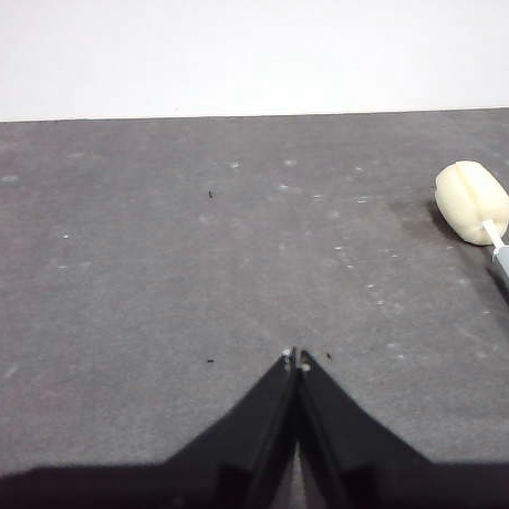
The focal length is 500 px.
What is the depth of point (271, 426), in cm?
9.1
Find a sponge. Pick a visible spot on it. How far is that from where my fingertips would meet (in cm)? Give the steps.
Where the fingertips would meet: pixel (300, 387), depth ≈ 12.3 cm
Sponge: pixel (470, 198), depth ≈ 41.2 cm
Ahead = object depth − fingertip depth = 41.2 − 12.3 = 28.9 cm
Right of the fingertips ≈ 14.2 cm
Down from the fingertips ≈ -8.5 cm
Straight-line distance = √(ahead² + right² + down²) = √(28.9² + 14.2² + (-8.5)²) = 33.3 cm
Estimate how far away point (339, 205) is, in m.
0.493
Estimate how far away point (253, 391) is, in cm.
10.6
